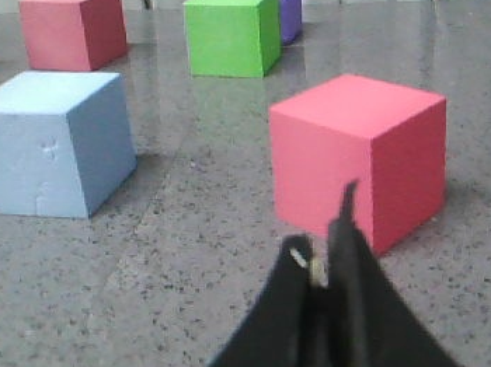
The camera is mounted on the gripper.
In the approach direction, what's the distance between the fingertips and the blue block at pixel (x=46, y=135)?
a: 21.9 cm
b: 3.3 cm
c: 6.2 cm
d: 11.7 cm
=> a
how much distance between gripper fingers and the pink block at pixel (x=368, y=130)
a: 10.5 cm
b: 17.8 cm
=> b
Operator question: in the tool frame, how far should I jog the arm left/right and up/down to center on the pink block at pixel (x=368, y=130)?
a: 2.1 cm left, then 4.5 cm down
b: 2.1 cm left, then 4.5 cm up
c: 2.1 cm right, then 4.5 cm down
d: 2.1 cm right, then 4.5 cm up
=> c
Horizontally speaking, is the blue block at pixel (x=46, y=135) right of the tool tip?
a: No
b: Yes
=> a
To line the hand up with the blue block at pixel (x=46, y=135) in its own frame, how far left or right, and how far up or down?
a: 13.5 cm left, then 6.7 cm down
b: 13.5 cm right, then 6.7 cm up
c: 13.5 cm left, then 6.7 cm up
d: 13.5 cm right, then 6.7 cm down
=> a
